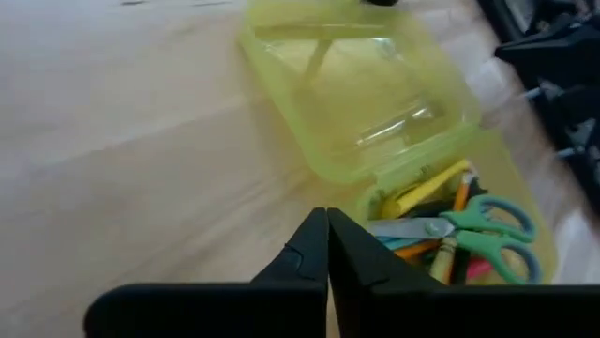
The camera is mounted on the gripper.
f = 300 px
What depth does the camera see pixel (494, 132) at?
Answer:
38.3 centimeters.
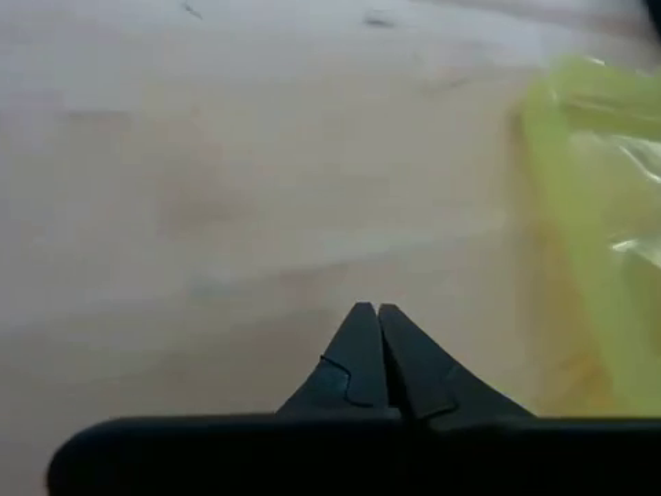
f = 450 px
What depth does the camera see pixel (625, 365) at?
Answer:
16.8 centimeters.
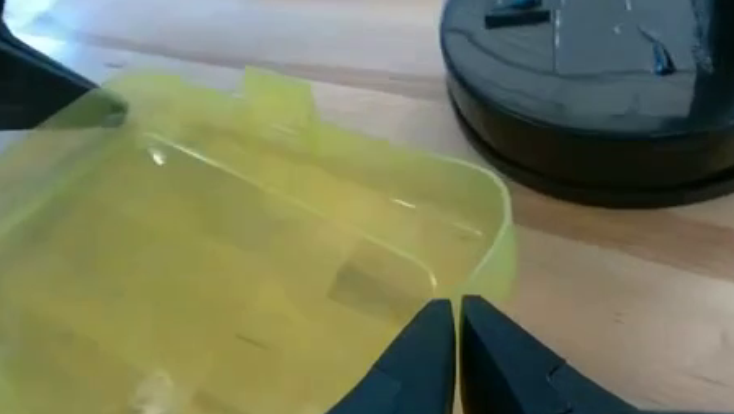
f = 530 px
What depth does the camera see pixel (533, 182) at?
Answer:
17.5 centimeters.
